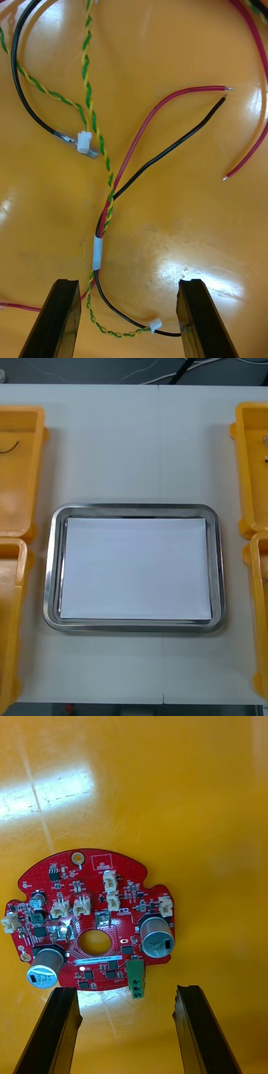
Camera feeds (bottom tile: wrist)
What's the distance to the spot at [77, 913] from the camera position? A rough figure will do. approx. 0.11 m
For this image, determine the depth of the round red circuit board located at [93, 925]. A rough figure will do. approx. 0.12 m
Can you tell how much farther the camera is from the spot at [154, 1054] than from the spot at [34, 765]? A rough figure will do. approx. 0.05 m
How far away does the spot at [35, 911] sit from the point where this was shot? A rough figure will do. approx. 0.12 m
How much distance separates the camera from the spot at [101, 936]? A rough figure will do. approx. 0.13 m
